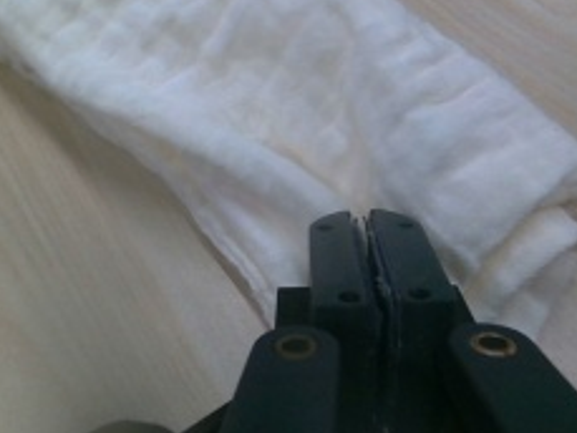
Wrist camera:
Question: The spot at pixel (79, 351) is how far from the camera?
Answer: 121 millimetres

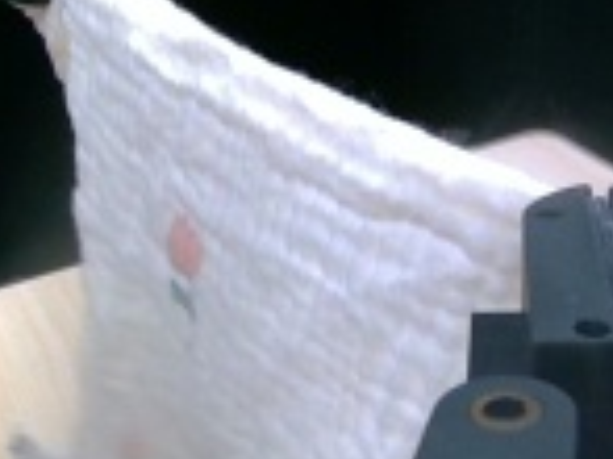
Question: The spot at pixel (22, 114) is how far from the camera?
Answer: 1142 millimetres

